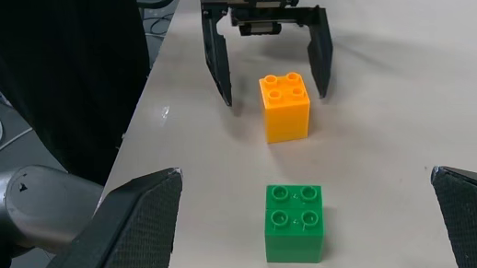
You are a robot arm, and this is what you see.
Does the yellow-orange cube located at (285, 99) fit in 7 cm of space side to side?

Yes.

Along its longest axis, how long is the yellow-orange cube located at (285, 99)? Answer in cm.

4.3 cm.

Let me know the length of the green cube located at (295, 228). Answer in cm.

4.2 cm.

the green cube located at (295, 228), width
Answer in cm.

2.9 cm.

